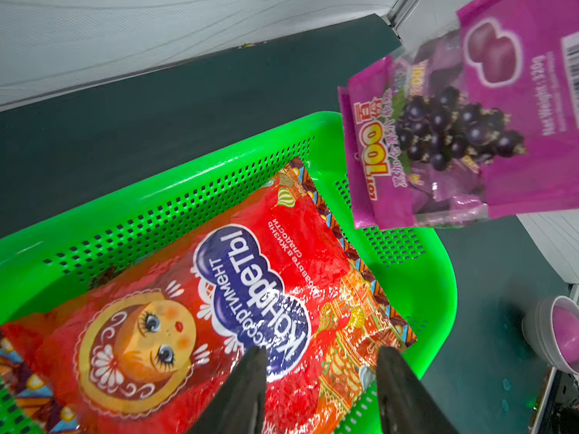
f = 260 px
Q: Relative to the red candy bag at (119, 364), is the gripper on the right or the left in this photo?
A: right
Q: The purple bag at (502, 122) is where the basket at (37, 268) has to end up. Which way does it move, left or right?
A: right
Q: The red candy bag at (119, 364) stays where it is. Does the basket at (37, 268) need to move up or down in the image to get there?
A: down
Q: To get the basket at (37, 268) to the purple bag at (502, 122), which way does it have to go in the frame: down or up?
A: up
